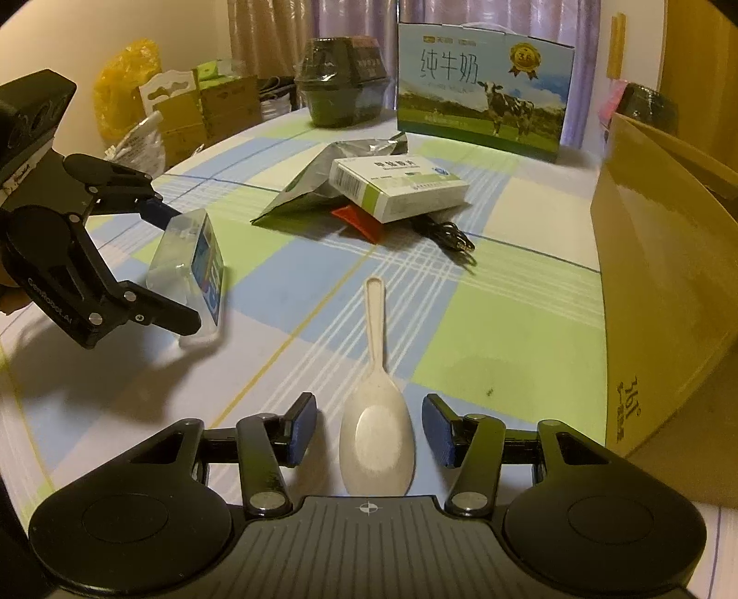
Query: Depth to the spot at pixel (x=168, y=200), please. Answer in centimeters.
Result: About 38.5 cm
Query: How much distance separates the camera from the spot at pixel (x=260, y=182) (centimeters)?
Result: About 39.4 cm
Query: Is the spot at pixel (x=449, y=49) less than 70 cm out from the lens? Yes or no?
Result: Yes
Query: The spot at pixel (x=424, y=37) is how far from the camera (centimeters)?
Result: About 40.0 cm
